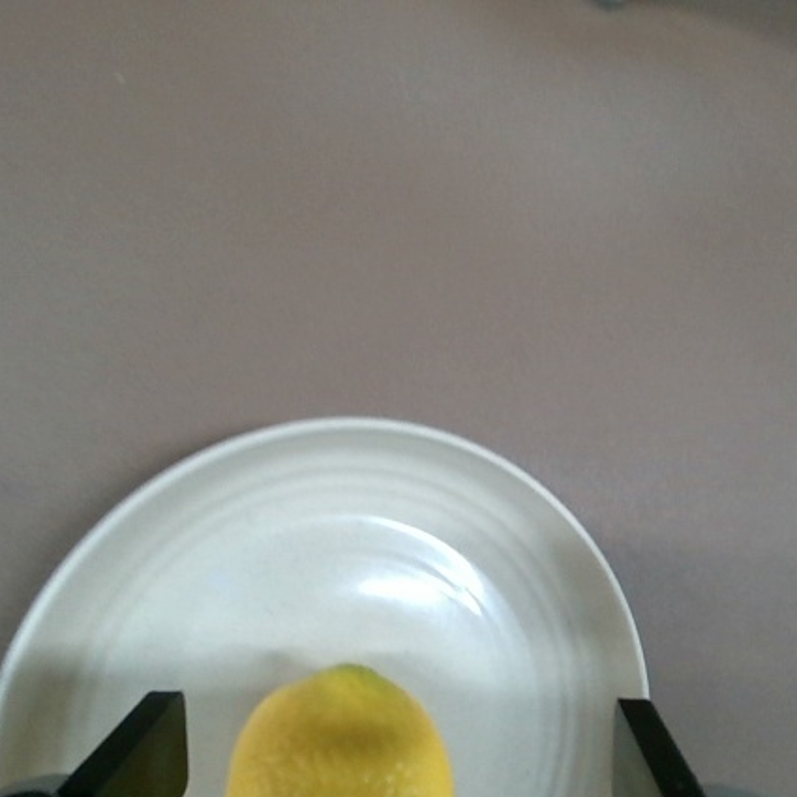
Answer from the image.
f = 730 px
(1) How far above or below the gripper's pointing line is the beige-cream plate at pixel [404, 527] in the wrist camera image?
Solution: To bring the jaws onto the beige-cream plate at pixel [404, 527] vertically in the wrist view, the gripper should travel 0.033 m up.
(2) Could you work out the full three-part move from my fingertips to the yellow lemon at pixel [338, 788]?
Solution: Reaching the yellow lemon at pixel [338, 788] means the fingers travel 0.015 m to the left, 0.016 m down and 0.004 m forward.
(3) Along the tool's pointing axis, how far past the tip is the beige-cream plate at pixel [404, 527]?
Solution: The forward distance from the fingertips along the gripper's axis to the beige-cream plate at pixel [404, 527] is 0.076 m.
